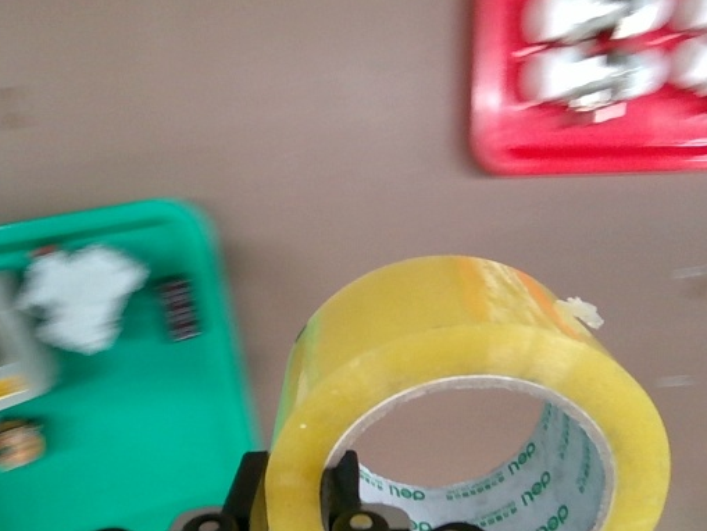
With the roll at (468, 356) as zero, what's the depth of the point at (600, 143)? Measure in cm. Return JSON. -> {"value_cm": 39.1}
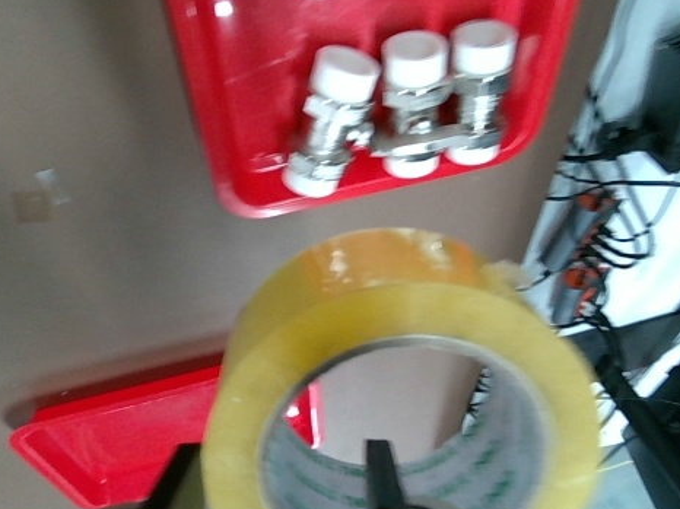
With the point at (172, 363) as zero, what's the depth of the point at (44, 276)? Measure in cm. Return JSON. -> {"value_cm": -14.2}
